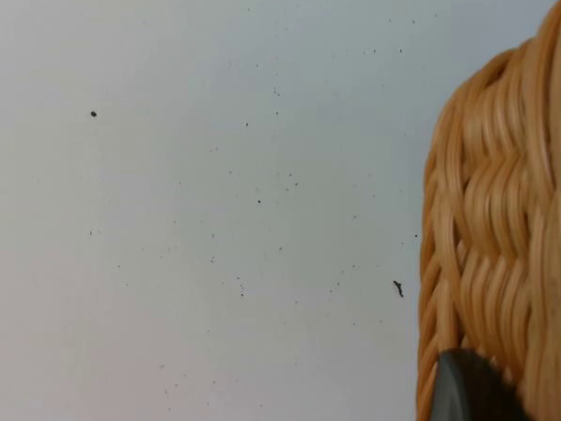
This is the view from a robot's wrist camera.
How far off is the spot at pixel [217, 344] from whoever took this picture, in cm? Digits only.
25.9
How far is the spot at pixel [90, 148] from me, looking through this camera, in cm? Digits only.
25.5
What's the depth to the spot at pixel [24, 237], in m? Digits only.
0.237
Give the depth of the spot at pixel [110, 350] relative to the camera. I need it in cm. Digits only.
24.4
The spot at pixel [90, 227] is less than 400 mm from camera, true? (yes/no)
Yes
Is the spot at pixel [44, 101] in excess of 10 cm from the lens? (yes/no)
Yes
